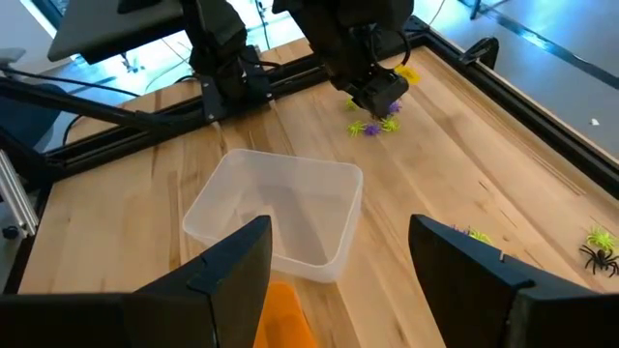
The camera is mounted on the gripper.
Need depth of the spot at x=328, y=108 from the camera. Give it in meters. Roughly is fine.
About 0.54 metres.

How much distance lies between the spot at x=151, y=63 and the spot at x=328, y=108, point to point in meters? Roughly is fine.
About 2.72 metres.

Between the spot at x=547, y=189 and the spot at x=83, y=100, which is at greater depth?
The spot at x=83, y=100.

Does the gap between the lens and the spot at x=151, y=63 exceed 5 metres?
No.

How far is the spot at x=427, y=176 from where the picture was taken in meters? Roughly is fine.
About 0.41 metres.

